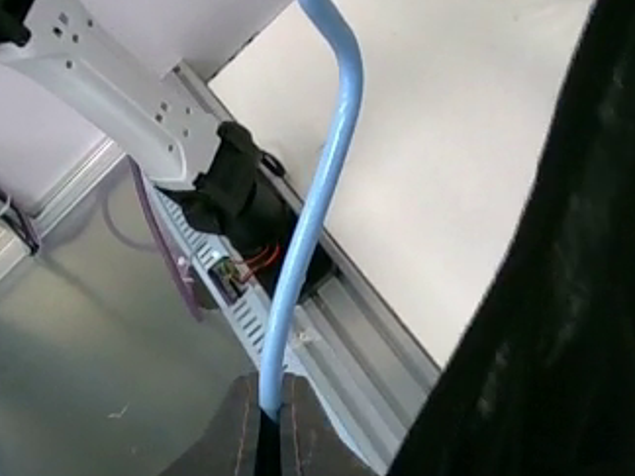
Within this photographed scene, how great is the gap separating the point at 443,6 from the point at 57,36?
0.431 m

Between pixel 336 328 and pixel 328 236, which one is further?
pixel 328 236

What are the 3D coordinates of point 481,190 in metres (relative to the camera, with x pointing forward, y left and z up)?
(0.678, -0.142, 0.040)

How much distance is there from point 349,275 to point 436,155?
0.447 ft

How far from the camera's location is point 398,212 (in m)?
0.709

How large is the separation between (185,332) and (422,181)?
280 mm

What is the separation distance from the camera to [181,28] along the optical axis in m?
0.937

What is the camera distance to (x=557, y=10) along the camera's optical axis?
0.726 meters

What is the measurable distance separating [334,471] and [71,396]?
78.2 cm

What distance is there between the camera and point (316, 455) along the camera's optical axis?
96mm

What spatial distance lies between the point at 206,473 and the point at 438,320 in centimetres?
56.4

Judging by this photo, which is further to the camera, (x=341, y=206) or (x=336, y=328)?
(x=341, y=206)

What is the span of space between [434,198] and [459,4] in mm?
220

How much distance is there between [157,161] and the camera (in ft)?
1.999

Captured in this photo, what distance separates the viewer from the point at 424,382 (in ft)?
2.030

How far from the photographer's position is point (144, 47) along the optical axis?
0.928m

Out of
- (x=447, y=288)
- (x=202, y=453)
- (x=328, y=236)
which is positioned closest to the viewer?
(x=202, y=453)

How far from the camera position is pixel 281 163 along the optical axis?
0.810 m

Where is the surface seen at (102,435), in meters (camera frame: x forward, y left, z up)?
(0.763, 0.221, -0.204)

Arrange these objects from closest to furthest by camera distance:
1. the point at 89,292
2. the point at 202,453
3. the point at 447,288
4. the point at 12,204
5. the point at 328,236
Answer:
the point at 202,453 < the point at 447,288 < the point at 328,236 < the point at 89,292 < the point at 12,204

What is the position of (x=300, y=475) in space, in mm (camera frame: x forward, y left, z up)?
(90, 2, -29)

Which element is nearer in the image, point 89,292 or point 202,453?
point 202,453

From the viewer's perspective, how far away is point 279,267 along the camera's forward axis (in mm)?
731
